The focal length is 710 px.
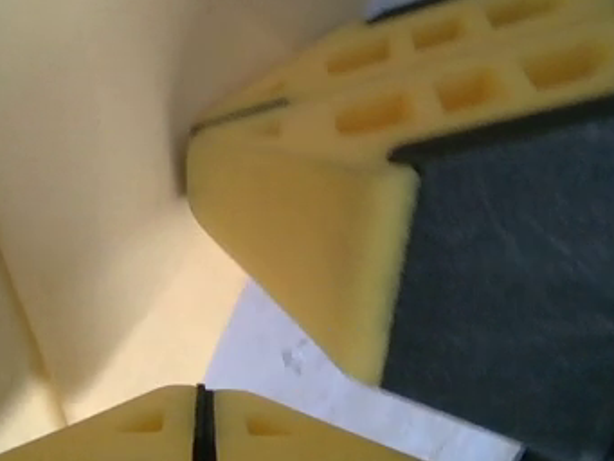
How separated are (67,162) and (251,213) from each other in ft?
0.088

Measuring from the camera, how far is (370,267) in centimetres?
8.9

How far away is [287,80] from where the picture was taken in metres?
0.112

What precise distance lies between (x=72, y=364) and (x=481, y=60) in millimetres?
73

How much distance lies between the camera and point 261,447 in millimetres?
75

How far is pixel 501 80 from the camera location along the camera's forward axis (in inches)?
3.55

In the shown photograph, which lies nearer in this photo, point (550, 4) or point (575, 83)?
point (575, 83)

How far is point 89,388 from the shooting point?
4.32 inches

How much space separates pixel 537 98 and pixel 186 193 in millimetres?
56

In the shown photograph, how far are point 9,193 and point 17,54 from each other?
0.71 inches

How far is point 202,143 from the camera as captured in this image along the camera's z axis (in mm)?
105

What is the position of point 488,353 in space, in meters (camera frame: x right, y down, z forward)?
(0.023, 0.015, 0.096)

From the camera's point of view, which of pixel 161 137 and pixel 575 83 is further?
pixel 161 137

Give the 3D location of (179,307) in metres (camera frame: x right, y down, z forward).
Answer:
(-0.022, 0.013, 0.121)

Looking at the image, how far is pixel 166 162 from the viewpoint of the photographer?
110mm

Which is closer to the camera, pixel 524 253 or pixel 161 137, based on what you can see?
pixel 524 253

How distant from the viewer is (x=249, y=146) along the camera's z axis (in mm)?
97

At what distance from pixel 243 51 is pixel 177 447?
0.067 meters

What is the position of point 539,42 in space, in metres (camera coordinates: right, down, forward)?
(0.030, -0.025, 0.095)

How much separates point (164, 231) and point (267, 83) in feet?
0.095

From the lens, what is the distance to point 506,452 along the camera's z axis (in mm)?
303
